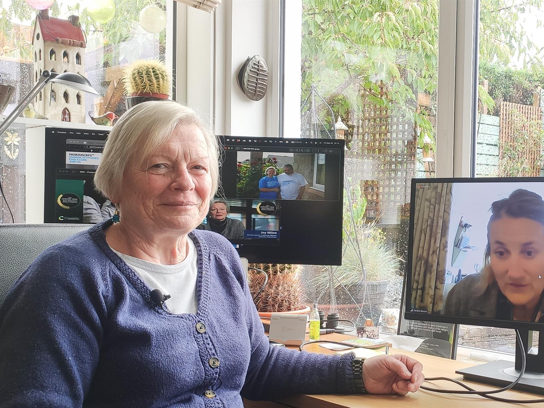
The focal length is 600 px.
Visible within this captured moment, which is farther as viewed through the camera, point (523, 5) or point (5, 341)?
point (523, 5)

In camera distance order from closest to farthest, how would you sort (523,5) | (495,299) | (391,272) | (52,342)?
(52,342), (495,299), (523,5), (391,272)

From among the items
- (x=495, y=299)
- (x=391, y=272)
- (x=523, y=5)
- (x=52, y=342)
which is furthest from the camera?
(x=391, y=272)

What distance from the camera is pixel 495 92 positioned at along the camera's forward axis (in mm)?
1859

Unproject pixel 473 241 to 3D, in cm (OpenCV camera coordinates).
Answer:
(49, 9, 144)

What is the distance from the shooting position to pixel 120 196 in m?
1.34

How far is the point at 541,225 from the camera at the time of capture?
1.36 meters

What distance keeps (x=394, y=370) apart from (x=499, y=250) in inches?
14.8

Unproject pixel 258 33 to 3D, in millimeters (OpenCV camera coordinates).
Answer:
(-57, -745, 2612)

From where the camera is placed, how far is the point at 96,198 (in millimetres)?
1931

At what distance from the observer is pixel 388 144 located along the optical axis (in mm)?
2146

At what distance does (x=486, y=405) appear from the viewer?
1228 millimetres

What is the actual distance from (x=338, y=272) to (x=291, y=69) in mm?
905

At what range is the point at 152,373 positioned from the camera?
1.14 meters

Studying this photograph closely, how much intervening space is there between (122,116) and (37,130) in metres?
1.02

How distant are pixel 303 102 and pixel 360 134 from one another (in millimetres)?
364

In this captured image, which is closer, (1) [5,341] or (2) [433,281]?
(1) [5,341]

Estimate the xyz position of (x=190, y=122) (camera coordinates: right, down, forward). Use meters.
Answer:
(-0.19, -0.19, 1.38)

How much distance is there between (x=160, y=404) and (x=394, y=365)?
516 mm

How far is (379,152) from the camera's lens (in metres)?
2.17

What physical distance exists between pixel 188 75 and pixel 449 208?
4.94 feet

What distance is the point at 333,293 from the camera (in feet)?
7.52
